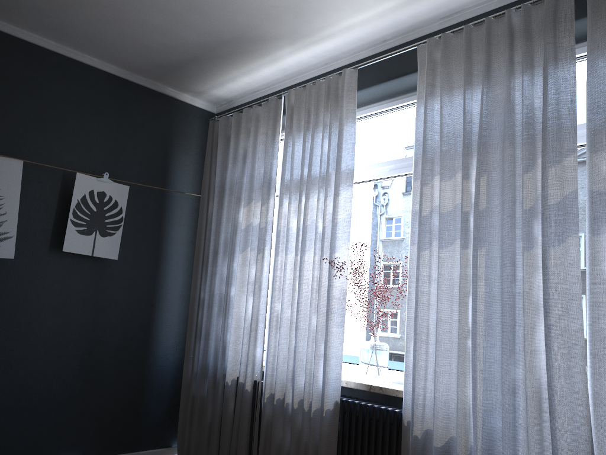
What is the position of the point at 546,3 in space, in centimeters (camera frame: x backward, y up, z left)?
(-245, 108, -114)

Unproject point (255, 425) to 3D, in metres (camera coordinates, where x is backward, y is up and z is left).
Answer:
(-3.46, -1.25, 0.31)

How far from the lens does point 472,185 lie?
2.63m

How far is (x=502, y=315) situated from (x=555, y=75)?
112 cm

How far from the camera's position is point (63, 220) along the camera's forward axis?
12.3ft

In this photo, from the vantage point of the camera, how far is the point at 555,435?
2.11 metres

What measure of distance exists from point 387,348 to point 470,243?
0.91m

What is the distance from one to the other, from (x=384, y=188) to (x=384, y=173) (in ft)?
0.34

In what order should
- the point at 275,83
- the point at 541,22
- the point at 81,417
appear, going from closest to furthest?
1. the point at 541,22
2. the point at 81,417
3. the point at 275,83

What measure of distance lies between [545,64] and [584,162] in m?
0.56

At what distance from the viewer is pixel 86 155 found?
389 centimetres

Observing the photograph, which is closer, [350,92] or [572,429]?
[572,429]

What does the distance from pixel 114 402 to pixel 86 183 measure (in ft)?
5.38

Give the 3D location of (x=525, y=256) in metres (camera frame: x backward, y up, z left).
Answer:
(-2.32, -0.09, -0.98)

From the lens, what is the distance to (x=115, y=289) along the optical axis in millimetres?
3990

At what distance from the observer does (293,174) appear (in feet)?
11.6

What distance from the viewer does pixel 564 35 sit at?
241 centimetres

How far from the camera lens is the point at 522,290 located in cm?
235

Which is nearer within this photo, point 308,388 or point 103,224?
point 308,388

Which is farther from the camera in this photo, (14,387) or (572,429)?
(14,387)

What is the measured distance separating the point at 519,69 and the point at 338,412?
207cm

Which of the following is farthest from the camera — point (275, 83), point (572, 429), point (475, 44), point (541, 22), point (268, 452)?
point (275, 83)

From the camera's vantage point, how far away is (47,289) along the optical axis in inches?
144
